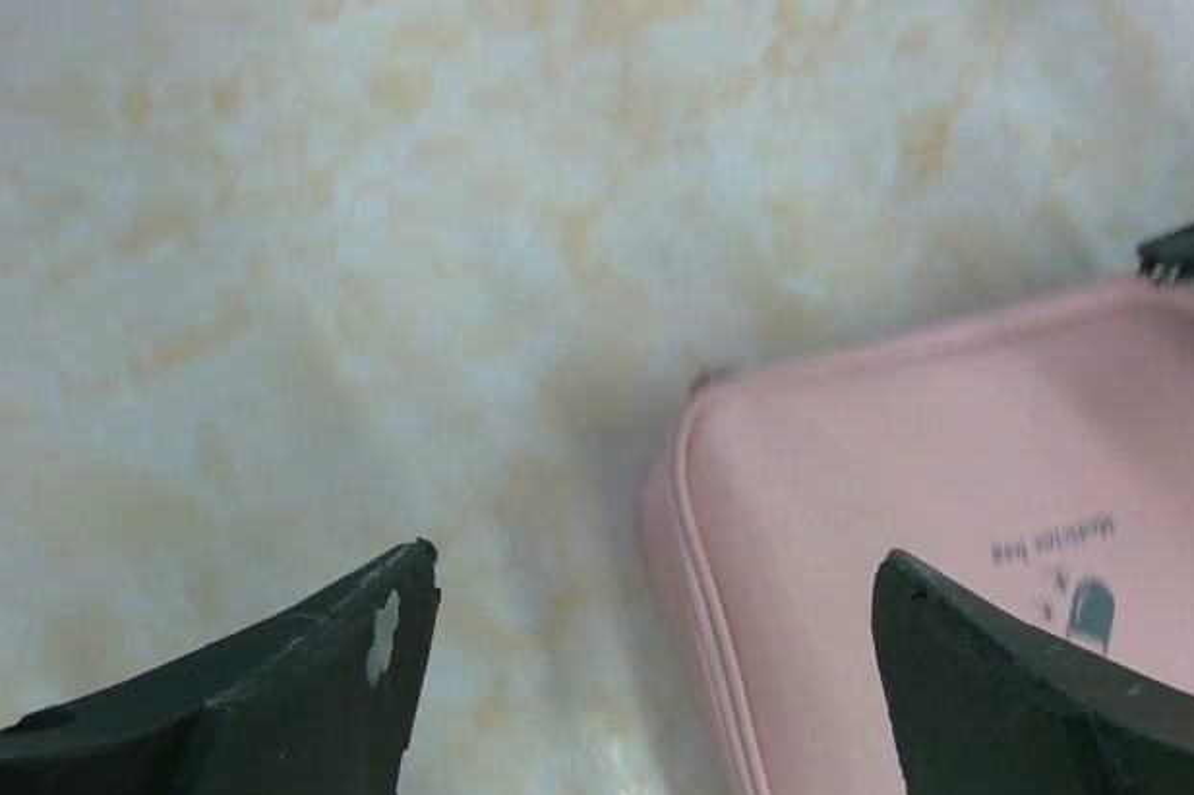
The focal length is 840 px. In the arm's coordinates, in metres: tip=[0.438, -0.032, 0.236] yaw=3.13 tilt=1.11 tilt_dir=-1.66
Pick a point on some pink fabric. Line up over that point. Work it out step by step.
Pink fabric: pixel (1040, 443)
Going straight down, the gripper lands at: (568, 625)
Offset right in the picture ≈ 0.166 m
Offset up in the picture ≈ 0.063 m
Picture right, in the arm's axes = (cos(yaw), sin(yaw)) = (cos(3.13), sin(3.13)) = (-1.000, 0.012)
Picture up, in the arm's axes = (-sin(yaw), cos(yaw)) = (-0.012, -1.000)
Move = offset right × picture right + offset up × picture up = 0.166 × (-1.000, 0.012) + 0.063 × (-0.012, -1.000) = (-0.167, -0.061) m
New position = tip + move = (0.438, -0.032) + (-0.167, -0.061) = (0.271, -0.093) m
Length of the move = √((-0.167)² + (-0.061)²) = 0.178 m
Already lined up (within 0.02 m)? 0.178 ≥ 0.02, so no
